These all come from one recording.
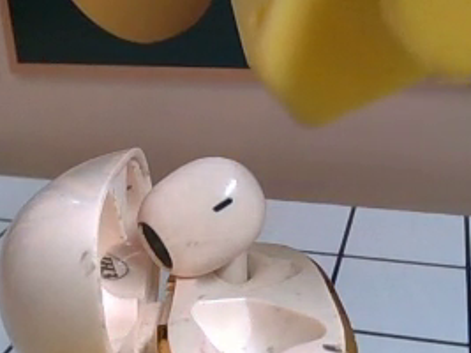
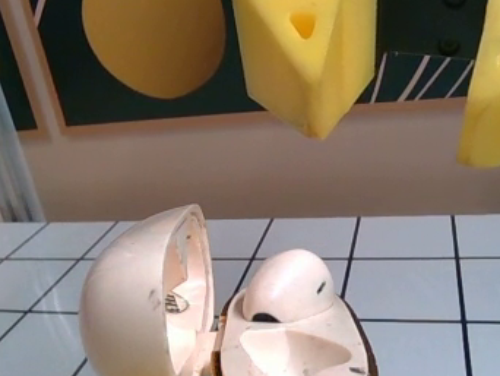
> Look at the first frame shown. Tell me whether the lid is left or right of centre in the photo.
left
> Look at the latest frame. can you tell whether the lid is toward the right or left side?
left
